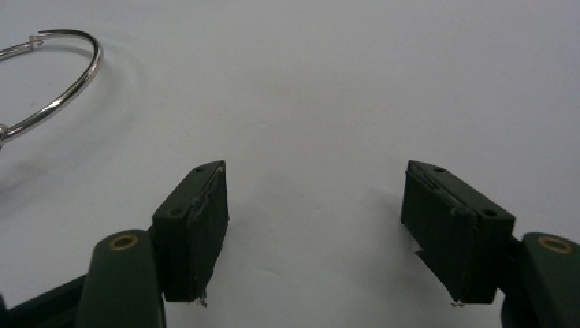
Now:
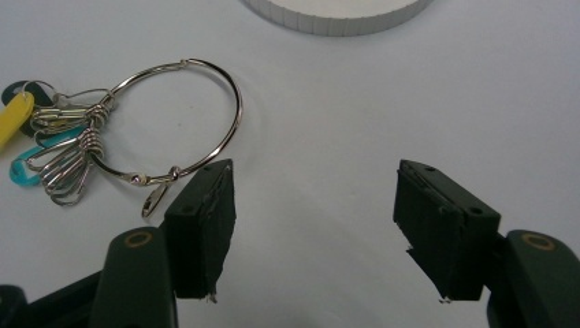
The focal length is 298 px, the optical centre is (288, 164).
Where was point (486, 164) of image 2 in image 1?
[405, 58]
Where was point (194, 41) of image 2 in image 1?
[51, 22]
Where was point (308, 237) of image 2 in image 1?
hidden
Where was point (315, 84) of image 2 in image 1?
[197, 30]
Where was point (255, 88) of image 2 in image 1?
[127, 49]
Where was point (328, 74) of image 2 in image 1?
[211, 19]
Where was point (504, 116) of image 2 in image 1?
[408, 14]
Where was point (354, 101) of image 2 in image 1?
[245, 36]
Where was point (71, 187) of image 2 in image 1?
out of view
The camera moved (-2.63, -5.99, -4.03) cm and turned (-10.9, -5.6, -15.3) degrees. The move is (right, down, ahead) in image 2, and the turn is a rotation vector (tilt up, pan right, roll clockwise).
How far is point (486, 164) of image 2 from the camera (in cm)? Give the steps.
In image 1: (405, 58)
Lens distortion: small
Without the rotation = (405, 58) rotated by (10.9, 5.6, 15.3) degrees = (487, 27)
Disparity in y = 27 − 164 = -137 px
Pixels from centre = 27 − 164 = -137 px
Depth = (focal length × move down − pixels from centre × move ahead) ÷ disparity = (298 × (-5.99) − (-137) × (-4.03)) ÷ (-137) = (-1785.02 − 552.11) ÷ (-137) = -2337.13 ÷ (-137) = 17.1 cm
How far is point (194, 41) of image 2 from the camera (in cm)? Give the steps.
In image 1: (51, 22)
Lens distortion: small
Without the rotation = (51, 22) rotated by (10.9, 5.6, 15.3) degrees = (122, -103)
Disparity in y = -103 − 41 = -144 px
Pixels from centre = -103 − 164 = -267 px
Depth = (focal length × move down − pixels from centre × move ahead) ÷ disparity = (298 × (-5.99) − (-267) × (-4.03)) ÷ (-144) = (-1785.02 − 1076.01) ÷ (-144) = -2861.03 ÷ (-144) = 19.9 cm
